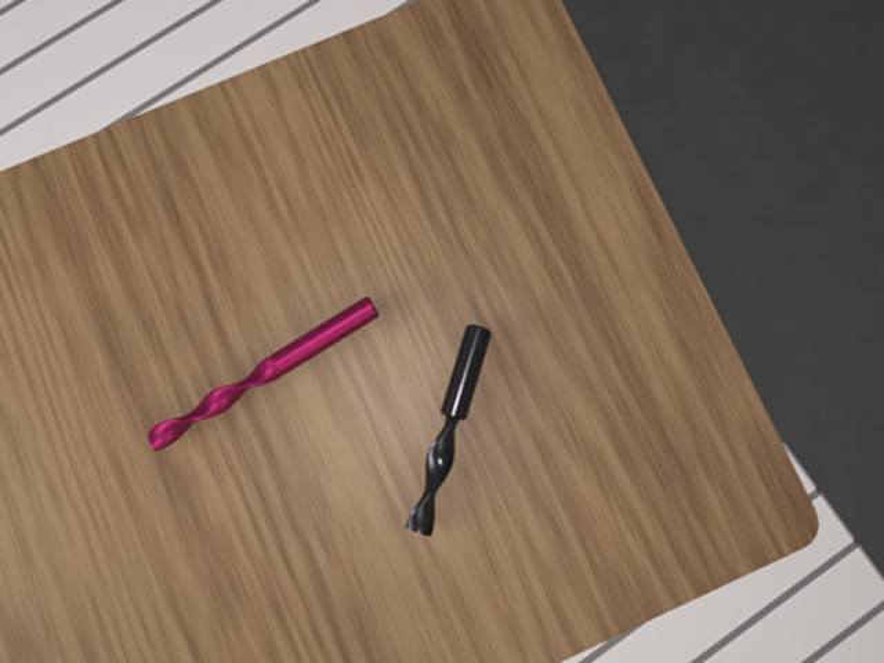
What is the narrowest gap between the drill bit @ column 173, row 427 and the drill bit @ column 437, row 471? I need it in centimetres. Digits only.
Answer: 3.8
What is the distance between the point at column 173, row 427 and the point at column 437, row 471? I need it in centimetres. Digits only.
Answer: 11.3
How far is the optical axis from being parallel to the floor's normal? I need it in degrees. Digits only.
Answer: 7
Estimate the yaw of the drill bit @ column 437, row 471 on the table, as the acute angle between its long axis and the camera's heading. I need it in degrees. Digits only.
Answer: 17
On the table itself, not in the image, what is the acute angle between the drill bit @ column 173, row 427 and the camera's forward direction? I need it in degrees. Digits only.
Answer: 57
